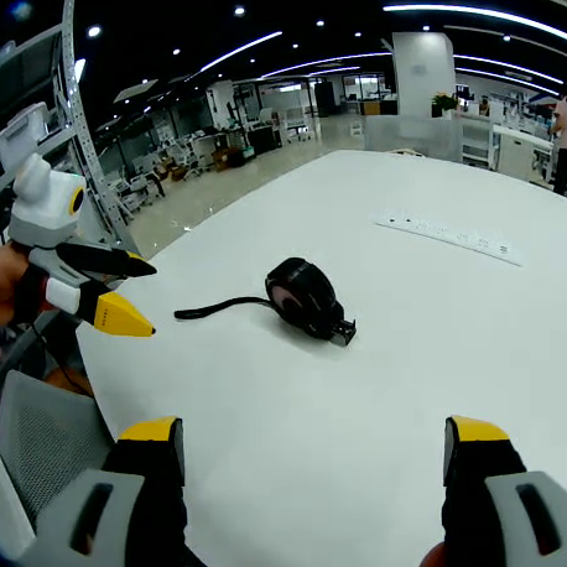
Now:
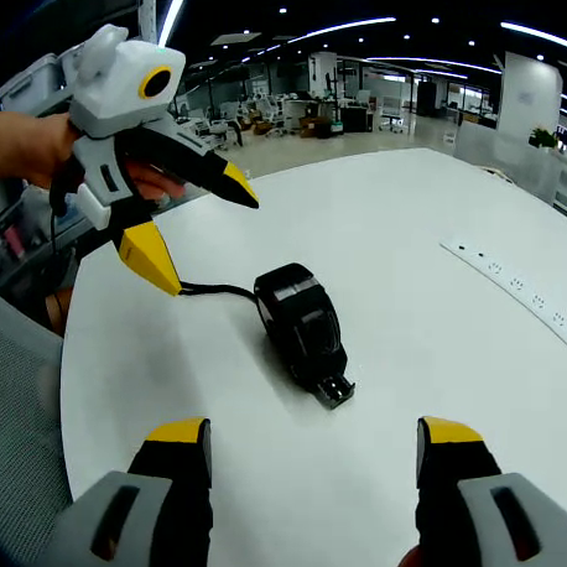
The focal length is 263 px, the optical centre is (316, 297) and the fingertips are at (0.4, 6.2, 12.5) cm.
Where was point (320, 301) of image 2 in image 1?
[317, 273]
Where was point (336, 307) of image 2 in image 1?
[326, 275]
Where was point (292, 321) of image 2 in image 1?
[306, 290]
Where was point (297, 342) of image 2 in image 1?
[313, 303]
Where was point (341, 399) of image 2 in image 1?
[350, 334]
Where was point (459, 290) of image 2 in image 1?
[400, 249]
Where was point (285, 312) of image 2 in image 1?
[300, 286]
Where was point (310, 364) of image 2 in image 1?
[324, 317]
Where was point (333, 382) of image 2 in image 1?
[339, 327]
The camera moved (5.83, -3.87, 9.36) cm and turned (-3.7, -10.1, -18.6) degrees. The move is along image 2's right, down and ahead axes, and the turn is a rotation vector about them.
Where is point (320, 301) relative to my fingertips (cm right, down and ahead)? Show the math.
Same point in image 1: (317, 273)
Lens distortion: small
Without the rotation = (317, 273) rotated by (3.7, 10.1, 18.6) degrees = (374, 265)
Parallax in x = 374 − 320 = 54 px
Pixels from centre = 374 − 316 = 58 px
Depth = (focal length × move right − pixels from centre × move ahead) ÷ parallax = (263 × 5.83 − 58 × 9.36) ÷ 54 = (1533.29 − 542.88) ÷ 54 = 990.41 ÷ 54 = 18.3 cm
Right of the camera = (x − centre x) × depth ÷ focal length = (320 − 316) × 18.3 ÷ 263 = 0.3 cm
Down from the camera = (y − centre y) × depth ÷ focal length = (301 − 297) × 18.3 ÷ 263 = 0.3 cm
Offset = (right, down, depth) − fingertips = (0.3, 0.3, 18.3) − (0.4, 6.2, 12.5) = (-0.1, -5.9, 5.8) cm
Between the fingers? no
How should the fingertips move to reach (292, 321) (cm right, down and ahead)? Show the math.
Same point in image 1: (306, 290)
Lens distortion: small
Without the rotation = (306, 290) rotated by (3.7, 10.1, 18.6) degrees = (357, 278)
Parallax in x = 357 − 292 = 65 px
Pixels from centre = 357 − 316 = 41 px
Depth = (focal length × move right − pixels from centre × move ahead) ÷ parallax = (263 × 5.83 − 41 × 9.36) ÷ 65 = (1533.29 − 383.76) ÷ 65 = 1149.53 ÷ 65 = 17.7 cm
Right of the camera = (x − centre x) × depth ÷ focal length = (292 − 316) × 17.7 ÷ 263 = -1.6 cm
Down from the camera = (y − centre y) × depth ÷ focal length = (321 − 297) × 17.7 ÷ 263 = 1.6 cm
Offset = (right, down, depth) − fingertips = (-1.6, 1.6, 17.7) − (0.4, 6.2, 12.5) = (-2.0, -4.6, 5.2) cm
Between the fingers? no
